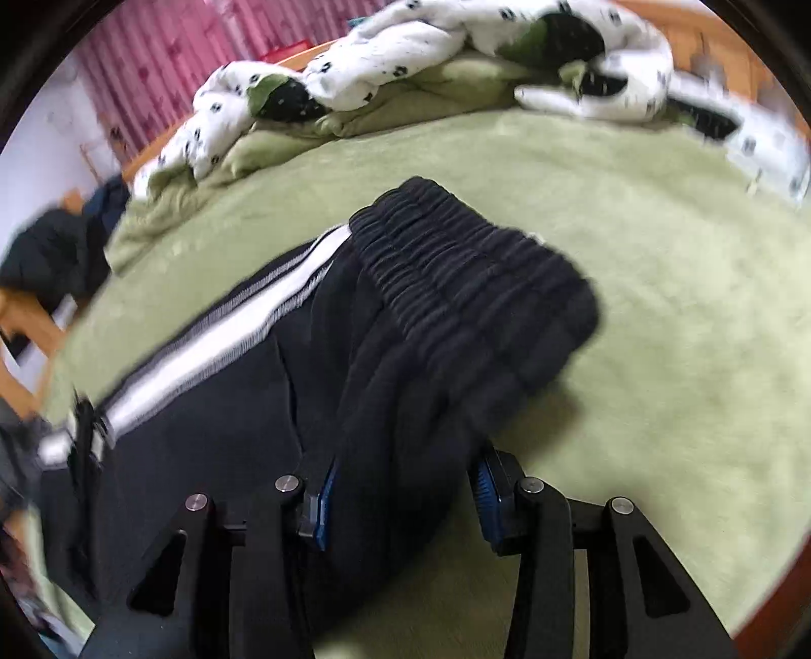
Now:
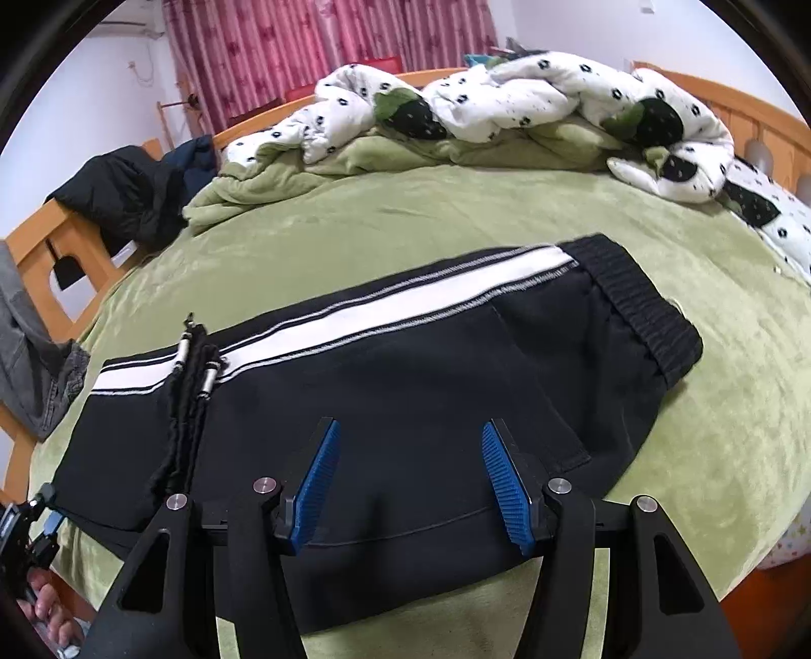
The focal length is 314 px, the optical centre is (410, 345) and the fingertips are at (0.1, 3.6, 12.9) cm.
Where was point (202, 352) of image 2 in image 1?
[88, 425]
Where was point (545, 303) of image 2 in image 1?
[316, 315]
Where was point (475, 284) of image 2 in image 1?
[261, 311]
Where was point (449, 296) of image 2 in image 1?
[234, 333]
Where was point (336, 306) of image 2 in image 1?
[161, 358]
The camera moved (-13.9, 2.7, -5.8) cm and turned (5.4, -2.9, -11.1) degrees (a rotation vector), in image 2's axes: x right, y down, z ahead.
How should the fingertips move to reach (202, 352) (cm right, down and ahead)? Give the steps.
Match in image 1: (88, 425)
Lens distortion: too large to triangulate
Depth by eye ≈ 25.5 cm
Right of the camera ≈ -20.1 cm
Down from the camera ≈ 0.7 cm
Offset = (right, down, depth) - fingertips = (-20.1, 0.7, 25.5) - (0.1, 3.6, 12.9) = (-20.2, -2.9, 12.6) cm
If I closed now, would that point be between the fingertips? no
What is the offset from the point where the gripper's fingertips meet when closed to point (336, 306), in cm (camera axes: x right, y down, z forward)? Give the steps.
Match in image 1: (161, 358)
Lens distortion: too large to triangulate
Depth by eye ≈ 27.6 cm
Right of the camera ≈ -6.7 cm
Down from the camera ≈ -3.5 cm
Offset = (right, down, depth) - fingertips = (-6.7, -3.5, 27.6) - (0.1, 3.6, 12.9) = (-6.8, -7.1, 14.7) cm
If I closed now, would that point be between the fingertips? no
